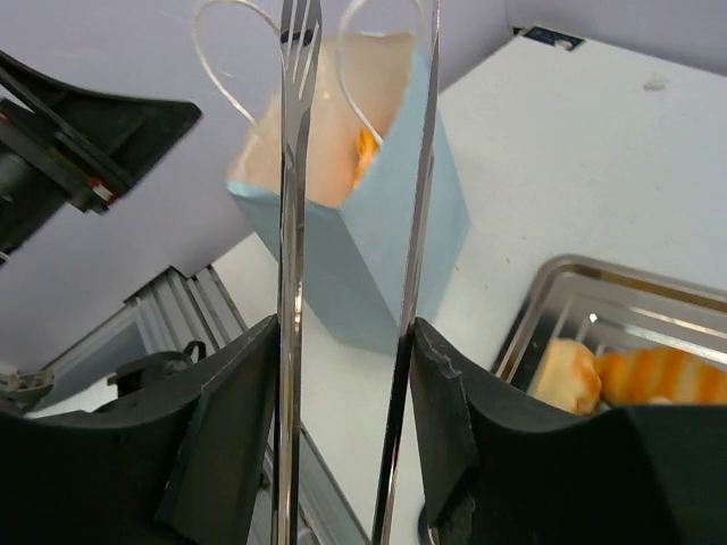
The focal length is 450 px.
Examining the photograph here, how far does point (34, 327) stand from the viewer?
0.66 m

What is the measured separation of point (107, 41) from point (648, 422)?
641 mm

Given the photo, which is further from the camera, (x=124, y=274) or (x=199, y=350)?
(x=124, y=274)

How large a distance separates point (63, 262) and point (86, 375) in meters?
0.18

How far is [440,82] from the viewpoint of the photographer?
2.645ft

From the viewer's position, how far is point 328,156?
1.596 feet

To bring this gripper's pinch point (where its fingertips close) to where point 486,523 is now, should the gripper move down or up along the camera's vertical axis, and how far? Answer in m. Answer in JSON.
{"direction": "down", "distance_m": 0.020}

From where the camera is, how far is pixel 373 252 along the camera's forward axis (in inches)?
13.43

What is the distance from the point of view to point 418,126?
13.62 inches

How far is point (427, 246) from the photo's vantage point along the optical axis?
47.0 centimetres

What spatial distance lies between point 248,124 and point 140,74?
0.513ft

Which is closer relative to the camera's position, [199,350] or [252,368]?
[252,368]

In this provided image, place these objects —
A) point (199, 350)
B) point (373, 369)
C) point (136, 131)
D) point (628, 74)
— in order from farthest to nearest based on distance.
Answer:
point (628, 74)
point (199, 350)
point (373, 369)
point (136, 131)

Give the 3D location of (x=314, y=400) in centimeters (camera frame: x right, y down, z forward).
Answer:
(-5.9, 14.2, 52.1)

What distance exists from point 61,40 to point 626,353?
2.197 ft

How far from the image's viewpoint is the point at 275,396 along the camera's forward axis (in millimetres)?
135

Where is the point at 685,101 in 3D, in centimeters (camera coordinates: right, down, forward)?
(42.0, -23.2, 57.5)

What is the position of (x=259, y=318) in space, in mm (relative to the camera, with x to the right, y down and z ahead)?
(-145, 55, 618)

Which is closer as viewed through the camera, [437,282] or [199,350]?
[437,282]

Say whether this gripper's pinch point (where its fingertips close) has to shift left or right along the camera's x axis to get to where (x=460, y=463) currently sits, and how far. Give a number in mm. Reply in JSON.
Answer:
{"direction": "right", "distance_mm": 22}

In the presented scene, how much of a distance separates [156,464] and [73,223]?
666 mm

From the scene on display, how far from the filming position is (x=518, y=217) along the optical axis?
0.56 metres

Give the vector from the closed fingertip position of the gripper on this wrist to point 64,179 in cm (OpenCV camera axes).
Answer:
(-18.4, -7.9, 13.0)

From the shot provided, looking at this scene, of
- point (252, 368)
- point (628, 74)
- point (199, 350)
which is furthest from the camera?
point (628, 74)

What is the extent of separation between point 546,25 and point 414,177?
60.7 cm

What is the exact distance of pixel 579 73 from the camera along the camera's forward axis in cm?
67.2

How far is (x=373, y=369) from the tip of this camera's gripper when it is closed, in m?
0.38
